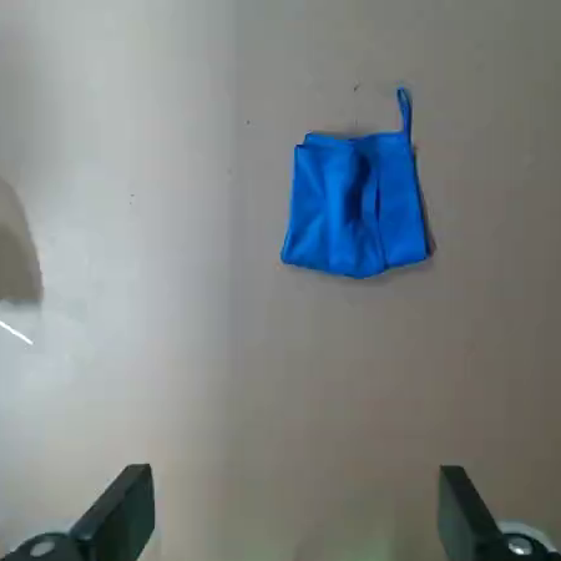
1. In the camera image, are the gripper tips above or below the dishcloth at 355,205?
Below.
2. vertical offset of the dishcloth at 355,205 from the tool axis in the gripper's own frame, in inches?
4.6 inches up.
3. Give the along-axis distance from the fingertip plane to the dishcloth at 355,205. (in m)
0.389 metres.
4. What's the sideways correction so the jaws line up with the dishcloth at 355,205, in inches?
1.6 inches to the right.
